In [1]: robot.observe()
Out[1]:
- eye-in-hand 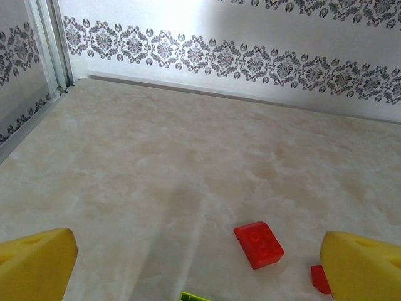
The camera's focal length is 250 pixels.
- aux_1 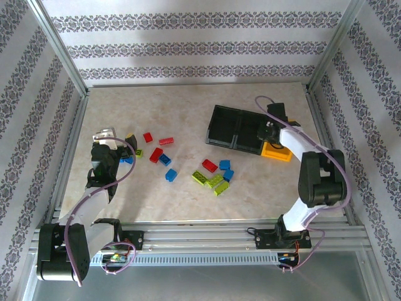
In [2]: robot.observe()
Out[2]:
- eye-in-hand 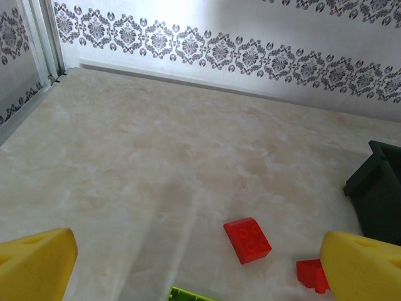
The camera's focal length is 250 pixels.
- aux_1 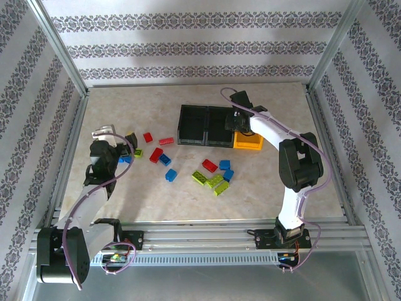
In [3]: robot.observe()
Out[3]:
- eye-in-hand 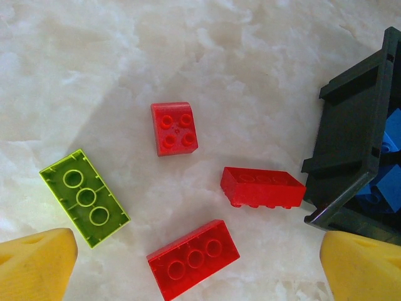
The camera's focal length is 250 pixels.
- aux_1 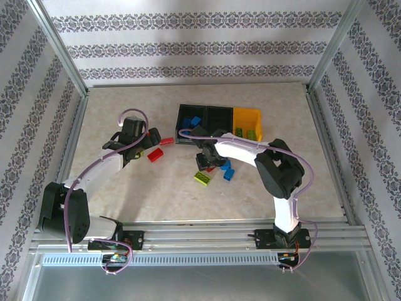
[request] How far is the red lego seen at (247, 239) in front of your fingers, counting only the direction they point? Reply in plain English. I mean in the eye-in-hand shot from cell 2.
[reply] The red lego seen at (247, 239) lies ahead of the gripper tips, along the gripper axis, by 0.123 metres.
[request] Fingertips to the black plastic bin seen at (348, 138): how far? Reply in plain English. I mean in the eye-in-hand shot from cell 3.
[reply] The separation between the fingertips and the black plastic bin seen at (348, 138) measures 0.185 metres.
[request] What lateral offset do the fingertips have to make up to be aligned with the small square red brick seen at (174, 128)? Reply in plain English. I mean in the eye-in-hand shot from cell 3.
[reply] Laterally, the small square red brick seen at (174, 128) lies away from the gripper tips by 0.020 metres to the left.
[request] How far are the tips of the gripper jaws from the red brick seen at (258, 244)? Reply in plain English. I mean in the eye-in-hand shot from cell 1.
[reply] The gap from the gripper tips to the red brick seen at (258, 244) is around 0.178 metres.
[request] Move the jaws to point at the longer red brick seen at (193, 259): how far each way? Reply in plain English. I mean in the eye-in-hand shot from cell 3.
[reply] To line the gripper up with the longer red brick seen at (193, 259), it should move 0.003 metres to the left and 0.081 metres down.
